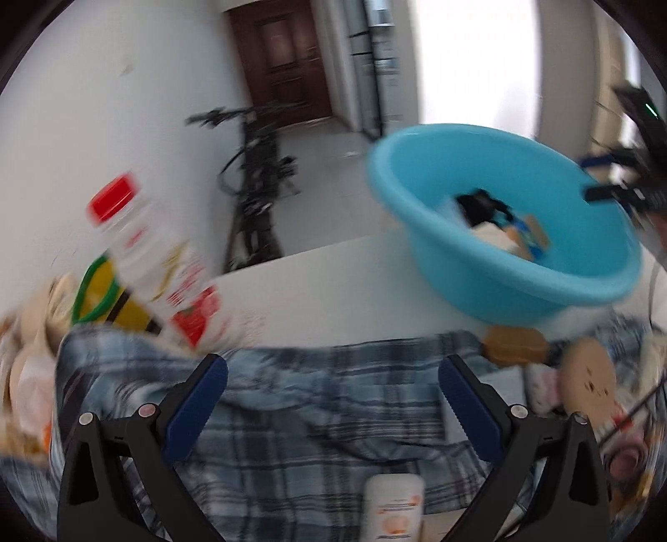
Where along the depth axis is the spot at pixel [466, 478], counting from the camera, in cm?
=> 12.6 cm
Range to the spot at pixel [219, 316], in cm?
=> 22.8 cm
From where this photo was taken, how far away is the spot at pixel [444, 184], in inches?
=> 11.7 in
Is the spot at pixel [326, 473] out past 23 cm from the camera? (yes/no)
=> no
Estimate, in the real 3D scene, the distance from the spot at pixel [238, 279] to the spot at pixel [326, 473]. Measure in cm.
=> 25.8 cm
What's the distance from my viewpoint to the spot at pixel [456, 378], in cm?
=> 8.5 cm
